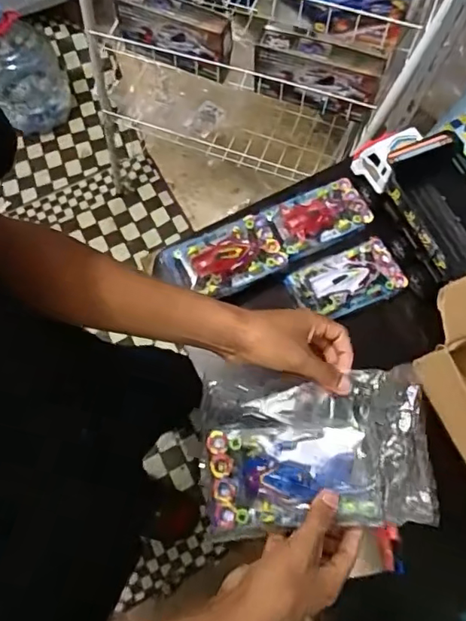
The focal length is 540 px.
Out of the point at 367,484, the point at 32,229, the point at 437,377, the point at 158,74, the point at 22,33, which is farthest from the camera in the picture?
the point at 22,33

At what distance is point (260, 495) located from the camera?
597mm

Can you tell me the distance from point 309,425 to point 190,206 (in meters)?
1.32

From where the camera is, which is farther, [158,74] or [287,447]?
[158,74]

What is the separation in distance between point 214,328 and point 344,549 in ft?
0.85

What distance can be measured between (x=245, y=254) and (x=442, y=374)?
0.32 metres

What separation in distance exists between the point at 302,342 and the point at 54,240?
0.851 ft

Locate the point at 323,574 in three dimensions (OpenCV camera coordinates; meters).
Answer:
(0.080, 0.231, 0.531)

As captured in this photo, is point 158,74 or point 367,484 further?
point 158,74

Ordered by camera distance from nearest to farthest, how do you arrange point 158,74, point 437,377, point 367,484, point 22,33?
point 367,484, point 437,377, point 158,74, point 22,33

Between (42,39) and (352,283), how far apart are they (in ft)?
5.15

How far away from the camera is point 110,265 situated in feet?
1.68

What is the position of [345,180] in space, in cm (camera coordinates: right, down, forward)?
(19.7, -23.1, 93.2)

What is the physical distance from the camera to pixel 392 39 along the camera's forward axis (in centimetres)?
80.4

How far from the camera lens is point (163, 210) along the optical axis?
5.702ft

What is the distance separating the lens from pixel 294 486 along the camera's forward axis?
1.896 feet

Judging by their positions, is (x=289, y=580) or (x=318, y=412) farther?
(x=318, y=412)

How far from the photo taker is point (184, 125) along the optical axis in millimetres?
1351

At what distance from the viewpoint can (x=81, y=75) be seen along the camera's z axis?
1953mm

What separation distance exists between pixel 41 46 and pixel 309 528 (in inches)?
73.39

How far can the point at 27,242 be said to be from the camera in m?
0.50

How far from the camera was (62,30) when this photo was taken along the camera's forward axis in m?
1.90

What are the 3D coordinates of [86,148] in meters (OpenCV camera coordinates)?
(-0.517, -0.571, 1.833)
